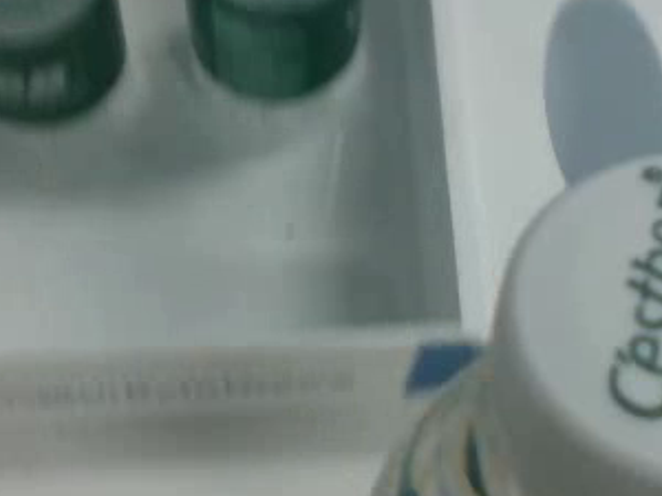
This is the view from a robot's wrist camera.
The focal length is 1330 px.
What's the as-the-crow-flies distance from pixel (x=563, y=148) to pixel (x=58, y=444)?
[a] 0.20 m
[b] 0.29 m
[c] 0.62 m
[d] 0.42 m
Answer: a
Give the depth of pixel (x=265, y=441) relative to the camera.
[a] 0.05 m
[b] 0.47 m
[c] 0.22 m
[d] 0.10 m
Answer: b
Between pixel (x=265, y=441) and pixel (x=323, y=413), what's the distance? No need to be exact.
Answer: 0.02 m
